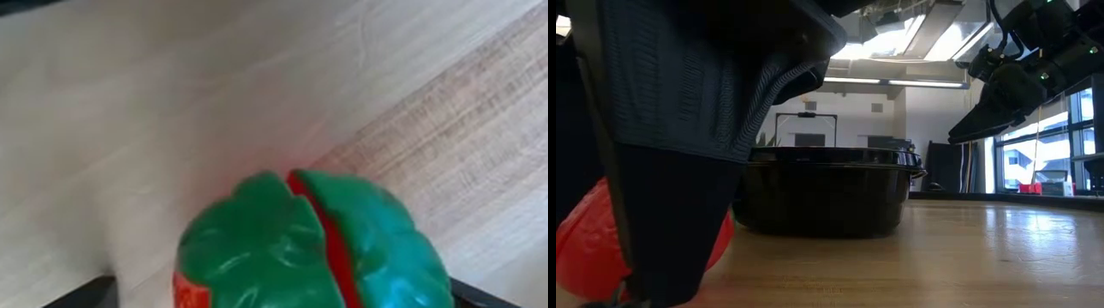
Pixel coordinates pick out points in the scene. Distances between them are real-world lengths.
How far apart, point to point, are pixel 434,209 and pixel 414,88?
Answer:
It comes to 28 mm.
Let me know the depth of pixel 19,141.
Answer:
92 mm.
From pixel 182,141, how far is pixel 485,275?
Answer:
Roughly 78 mm in a straight line.
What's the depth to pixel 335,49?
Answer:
100 mm from the camera.
